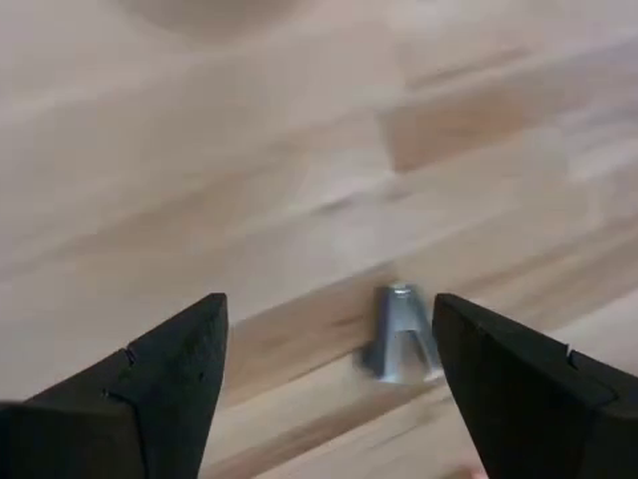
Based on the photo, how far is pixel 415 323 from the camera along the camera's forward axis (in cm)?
24.4

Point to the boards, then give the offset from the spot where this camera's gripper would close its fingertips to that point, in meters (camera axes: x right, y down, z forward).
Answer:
[249, 200], offset (-0.040, -0.041, 0.118)

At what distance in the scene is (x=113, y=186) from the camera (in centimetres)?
20.8

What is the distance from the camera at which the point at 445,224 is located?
262mm

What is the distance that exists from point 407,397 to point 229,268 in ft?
0.440

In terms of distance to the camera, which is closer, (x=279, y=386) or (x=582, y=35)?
(x=279, y=386)

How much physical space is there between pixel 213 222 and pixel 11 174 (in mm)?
98

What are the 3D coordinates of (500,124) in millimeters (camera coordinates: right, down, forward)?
(109, -70, 268)

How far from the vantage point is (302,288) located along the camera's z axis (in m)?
0.240

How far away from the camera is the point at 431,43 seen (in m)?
0.251

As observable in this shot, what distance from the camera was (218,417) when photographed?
0.759ft

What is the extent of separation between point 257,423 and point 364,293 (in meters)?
0.095

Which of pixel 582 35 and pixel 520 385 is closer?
pixel 520 385

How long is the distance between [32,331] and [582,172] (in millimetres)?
335

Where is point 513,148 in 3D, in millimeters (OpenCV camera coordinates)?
(119, -56, 272)

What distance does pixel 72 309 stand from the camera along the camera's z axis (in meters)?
0.206

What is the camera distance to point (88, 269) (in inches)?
8.16

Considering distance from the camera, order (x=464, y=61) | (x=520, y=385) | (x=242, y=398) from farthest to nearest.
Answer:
(x=464, y=61) → (x=242, y=398) → (x=520, y=385)
